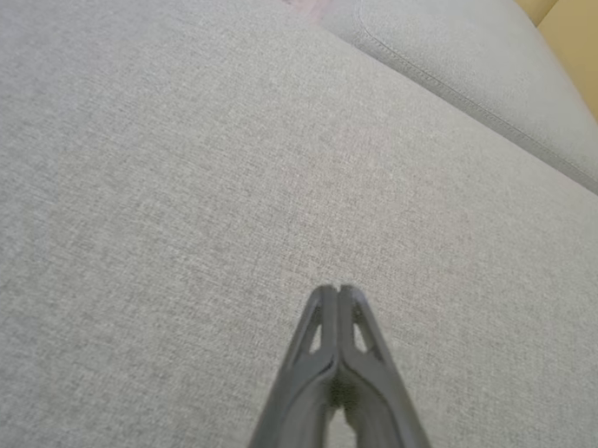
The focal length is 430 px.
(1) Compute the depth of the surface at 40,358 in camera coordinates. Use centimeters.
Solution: ~13.3 cm
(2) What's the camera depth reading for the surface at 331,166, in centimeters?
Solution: ~24.4 cm
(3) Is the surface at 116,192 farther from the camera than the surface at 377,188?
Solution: no
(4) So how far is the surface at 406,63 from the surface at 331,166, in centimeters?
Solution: ~40.2 cm
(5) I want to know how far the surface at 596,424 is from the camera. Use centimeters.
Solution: ~19.7 cm
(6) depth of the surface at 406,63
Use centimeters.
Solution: ~57.8 cm
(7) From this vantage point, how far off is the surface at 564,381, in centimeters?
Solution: ~20.6 cm
